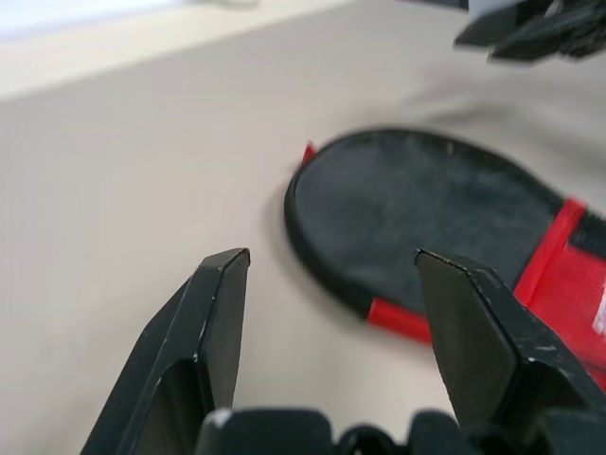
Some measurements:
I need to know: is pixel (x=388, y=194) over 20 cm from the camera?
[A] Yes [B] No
A
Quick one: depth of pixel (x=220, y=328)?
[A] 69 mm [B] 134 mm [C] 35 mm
A
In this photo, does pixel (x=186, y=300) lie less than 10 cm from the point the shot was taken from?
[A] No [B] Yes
B
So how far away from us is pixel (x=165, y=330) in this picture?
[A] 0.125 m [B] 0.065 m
B
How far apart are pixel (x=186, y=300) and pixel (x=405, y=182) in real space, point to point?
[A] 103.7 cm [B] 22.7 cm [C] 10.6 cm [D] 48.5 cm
B
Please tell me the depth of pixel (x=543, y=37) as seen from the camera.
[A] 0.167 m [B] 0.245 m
B
